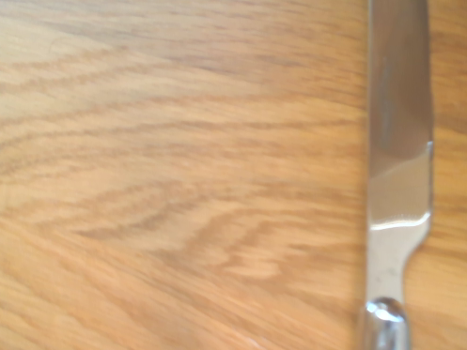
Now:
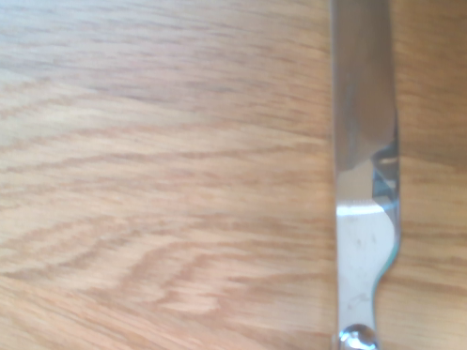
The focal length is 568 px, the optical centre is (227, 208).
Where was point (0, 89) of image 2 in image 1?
[80, 56]
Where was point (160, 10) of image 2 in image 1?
out of view
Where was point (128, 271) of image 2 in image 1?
[194, 234]
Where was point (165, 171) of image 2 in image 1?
[233, 140]
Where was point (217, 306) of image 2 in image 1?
[278, 272]
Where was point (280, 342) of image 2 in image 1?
[338, 309]
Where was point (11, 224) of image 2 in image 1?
[85, 185]
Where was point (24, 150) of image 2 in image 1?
[101, 115]
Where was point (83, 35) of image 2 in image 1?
[160, 7]
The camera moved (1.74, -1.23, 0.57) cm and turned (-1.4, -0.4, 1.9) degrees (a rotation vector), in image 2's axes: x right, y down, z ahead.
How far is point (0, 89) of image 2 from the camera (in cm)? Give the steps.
In image 1: (80, 56)
Lens distortion: small
Corrected for the turn = (80, 56) rotated by (1.4, 0.4, -1.9) degrees = (78, 46)
Parallax in x = 78 - 0 = 78 px
Pixels from centre = 78 - 227 = -149 px
Depth = (focal length · move right - pixels from centre · move ahead) / parallax = (568 · 1.74 - (-149) · 0.57) / 78 = (988.32 - (-84.93)) / 78 = 1073.25 / 78 = 13.8 cm
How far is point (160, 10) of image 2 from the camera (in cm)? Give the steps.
In image 1: out of view, so can't triangulate
Depth by eye ≈ 14.0 cm
